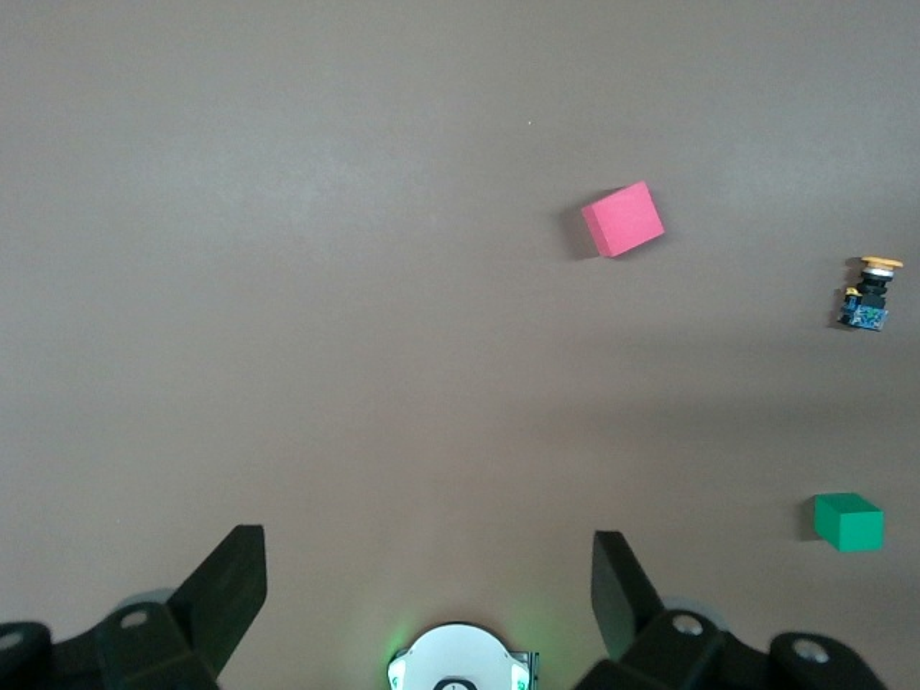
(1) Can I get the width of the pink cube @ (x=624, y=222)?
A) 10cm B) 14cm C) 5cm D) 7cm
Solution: D
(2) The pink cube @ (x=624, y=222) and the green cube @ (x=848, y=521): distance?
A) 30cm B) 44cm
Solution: B
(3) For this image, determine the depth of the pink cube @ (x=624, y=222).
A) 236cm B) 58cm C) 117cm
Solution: B
